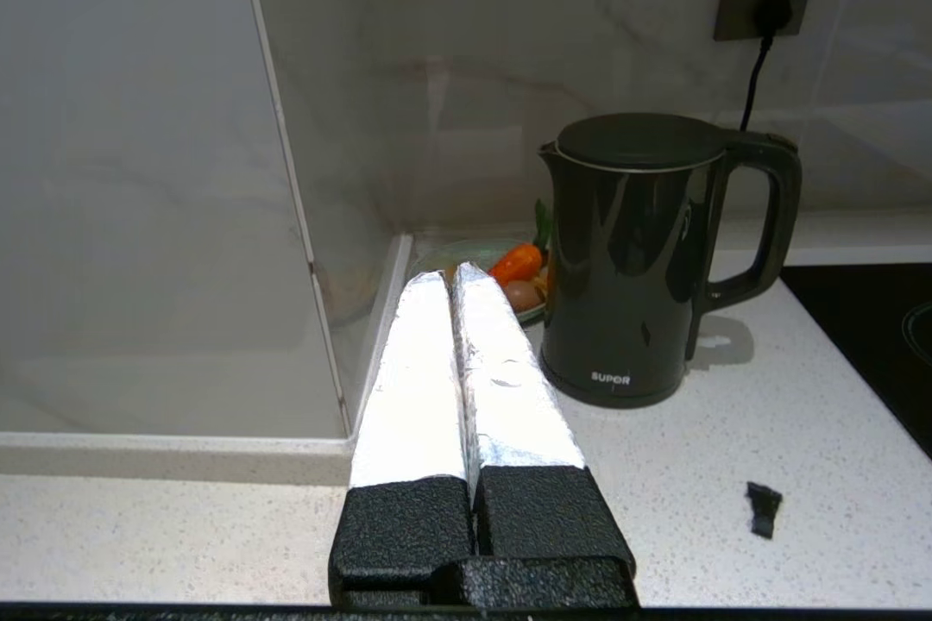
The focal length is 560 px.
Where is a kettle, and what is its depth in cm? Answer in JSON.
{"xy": [641, 166], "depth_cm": 41.2}
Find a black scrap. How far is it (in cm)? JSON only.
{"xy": [764, 497], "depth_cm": 43.8}
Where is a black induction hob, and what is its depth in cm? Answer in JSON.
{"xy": [878, 304], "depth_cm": 61.5}
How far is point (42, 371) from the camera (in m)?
0.474
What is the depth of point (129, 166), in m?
0.354
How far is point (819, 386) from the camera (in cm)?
53.1
